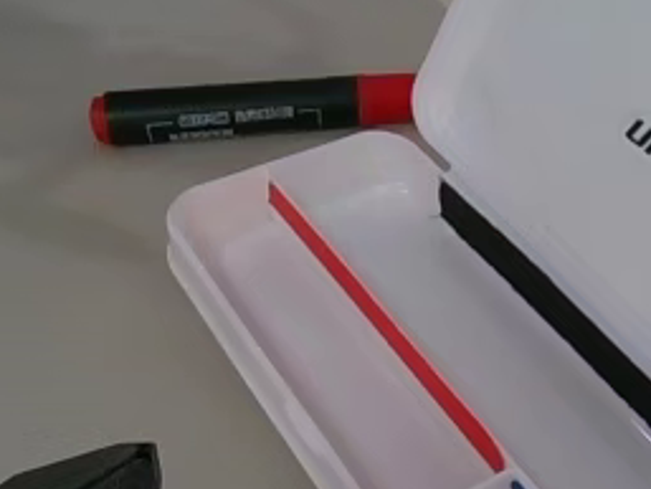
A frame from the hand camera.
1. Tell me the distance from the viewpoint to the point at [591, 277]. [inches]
The point at [591, 277] appears at a camera distance of 10.6 in.
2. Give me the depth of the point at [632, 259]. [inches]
The distance from the camera to the point at [632, 259] is 10.2 in.
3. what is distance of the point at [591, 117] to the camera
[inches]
Looking through the camera, the point at [591, 117] is about 10.7 in away.
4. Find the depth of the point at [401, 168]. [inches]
The distance between the lens and the point at [401, 168] is 13.4 in.
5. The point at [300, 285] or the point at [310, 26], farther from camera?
From the camera's viewpoint, the farther of the point at [300, 285] and the point at [310, 26] is the point at [310, 26].
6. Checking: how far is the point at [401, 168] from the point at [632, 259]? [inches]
The Euclidean distance from the point at [401, 168] to the point at [632, 259] measures 4.0 in.
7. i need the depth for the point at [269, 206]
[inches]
In camera coordinates, the point at [269, 206] has a depth of 13.0 in.
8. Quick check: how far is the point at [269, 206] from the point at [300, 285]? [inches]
The vector from the point at [269, 206] to the point at [300, 285] has a length of 1.3 in.
